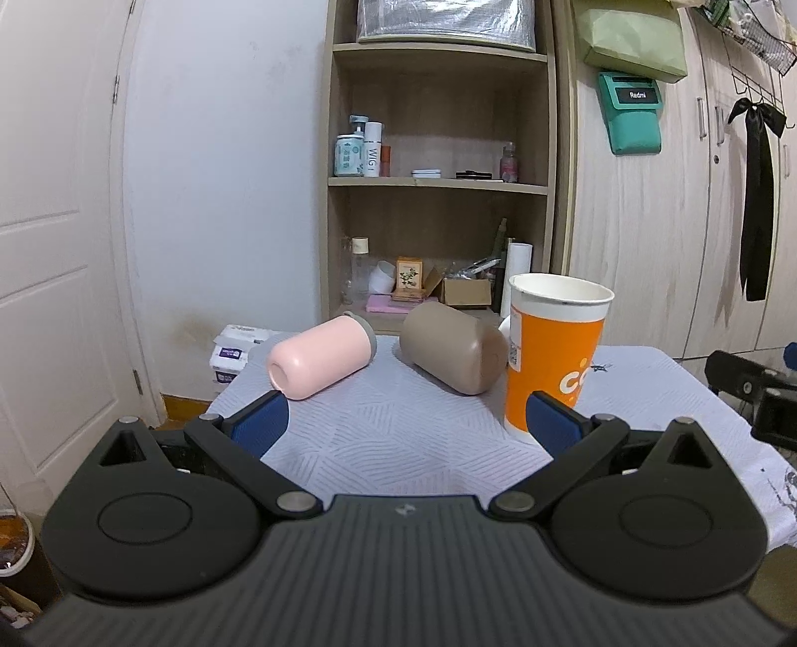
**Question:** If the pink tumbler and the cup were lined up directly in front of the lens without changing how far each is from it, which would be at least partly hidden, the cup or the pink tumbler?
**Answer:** The cup.

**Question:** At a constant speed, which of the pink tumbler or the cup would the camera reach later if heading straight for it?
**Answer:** The cup.

